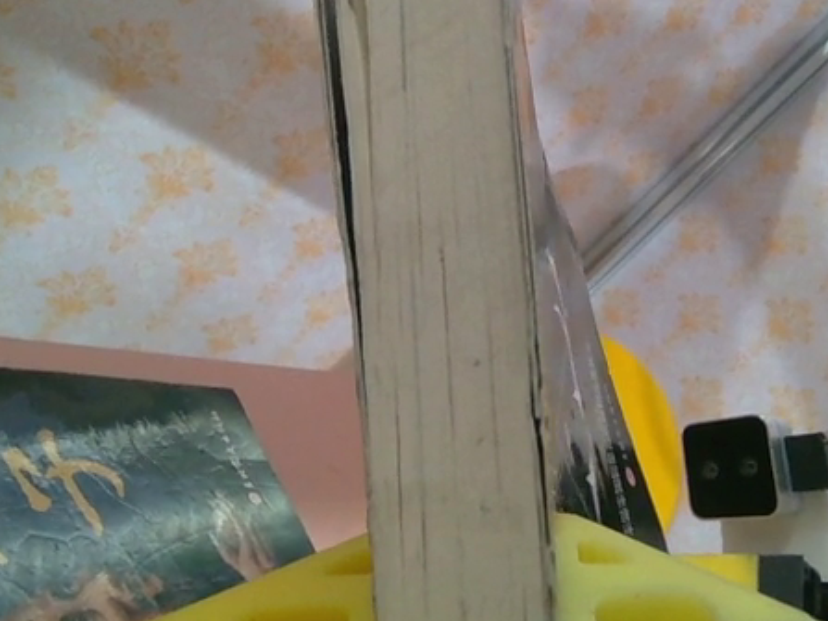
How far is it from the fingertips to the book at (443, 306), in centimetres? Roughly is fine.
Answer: 5 cm
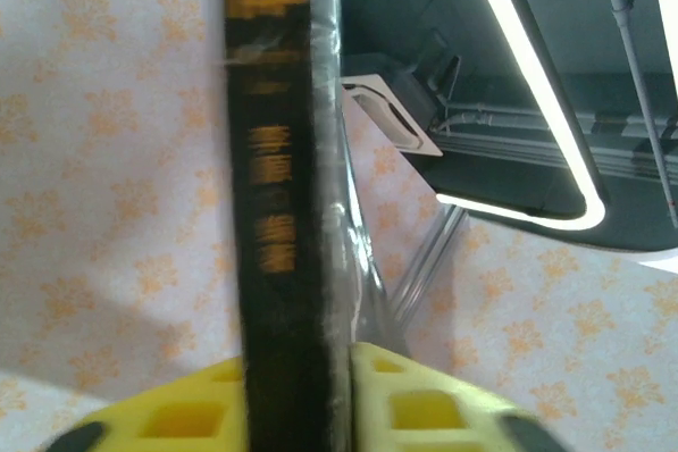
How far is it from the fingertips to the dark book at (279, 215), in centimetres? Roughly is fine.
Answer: 5 cm
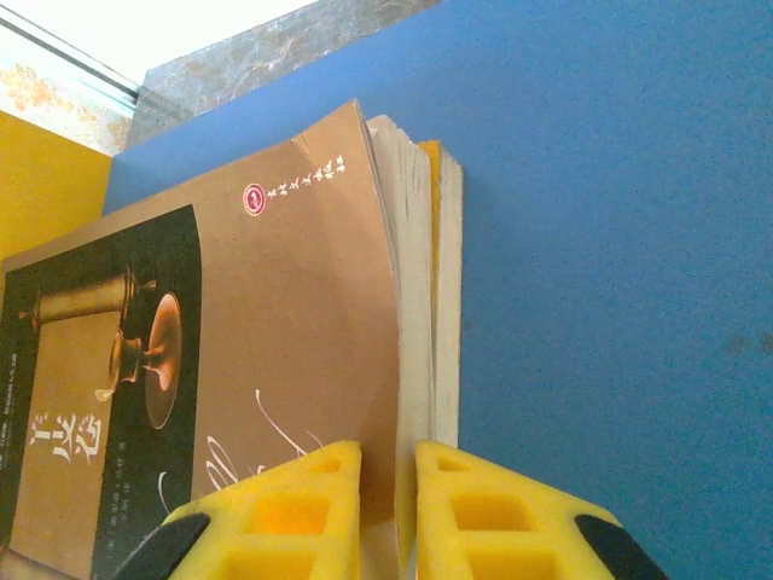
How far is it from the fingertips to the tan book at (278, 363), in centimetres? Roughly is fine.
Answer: 3 cm
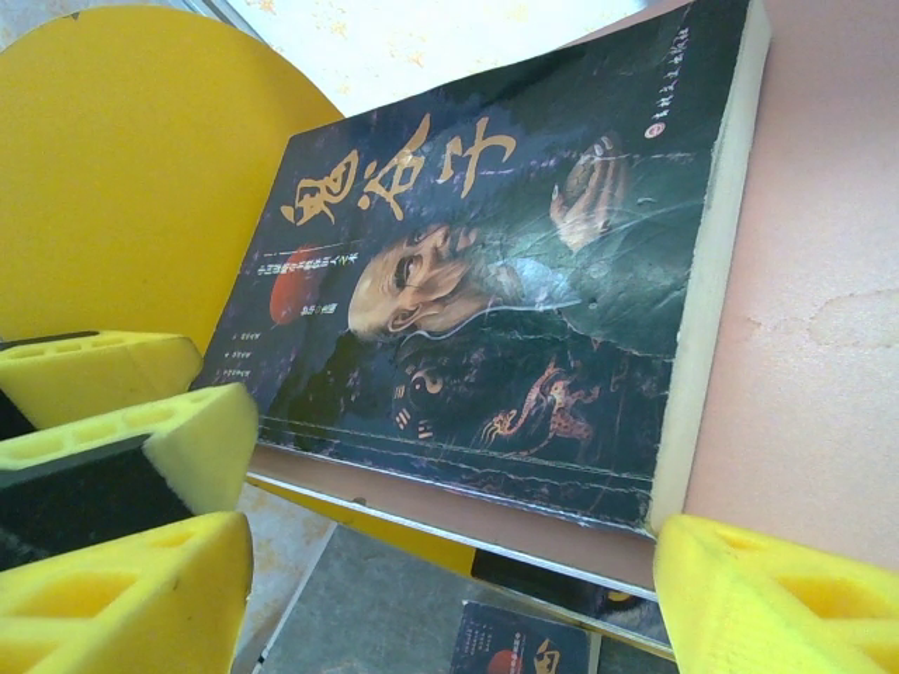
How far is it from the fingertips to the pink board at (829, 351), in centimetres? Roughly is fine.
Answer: 8 cm
